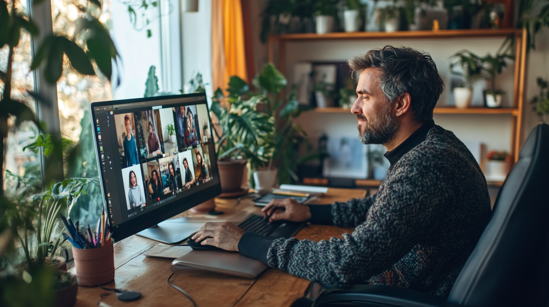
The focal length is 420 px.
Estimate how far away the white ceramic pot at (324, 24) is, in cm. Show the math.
Edge pixels: (315, 23), (334, 23)
Physical size ≈ 13.9 cm
Size in the image = 334 - 315 = 19 px
Depth = focal length · physical size / size in the image = 420 · 13.9 / 19 = 307.3 cm
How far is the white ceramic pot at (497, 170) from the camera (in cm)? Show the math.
Edge pixels: (485, 169), (509, 169)
Physical size ≈ 17.3 cm
Size in the image = 509 - 485 = 24 px
Depth = focal length · physical size / size in the image = 420 · 17.3 / 24 = 302.8 cm
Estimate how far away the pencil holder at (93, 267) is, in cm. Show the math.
Edge pixels: (93, 248), (93, 286)
Physical size ≈ 8.5 cm
Size in the image = 286 - 248 = 38 px
Depth = focal length · physical size / size in the image = 420 · 8.5 / 38 = 93.9 cm
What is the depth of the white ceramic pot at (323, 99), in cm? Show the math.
Edge pixels: (315, 99), (333, 99)
Physical size ≈ 14.3 cm
Size in the image = 333 - 315 = 18 px
Depth = focal length · physical size / size in the image = 420 · 14.3 / 18 = 333.7 cm
